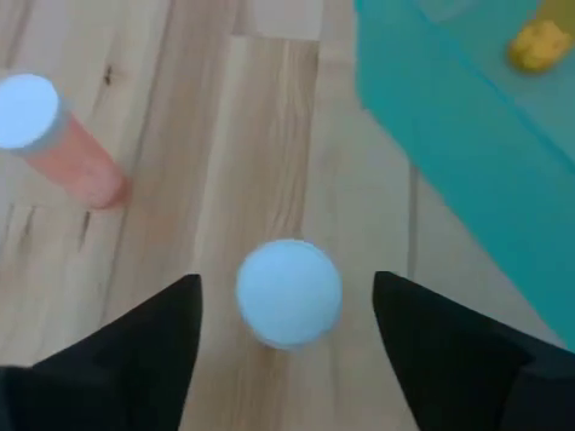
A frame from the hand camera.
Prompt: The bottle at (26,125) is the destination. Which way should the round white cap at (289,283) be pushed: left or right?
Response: left

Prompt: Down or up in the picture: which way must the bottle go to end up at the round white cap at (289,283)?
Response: down

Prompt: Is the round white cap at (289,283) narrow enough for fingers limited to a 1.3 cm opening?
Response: nope

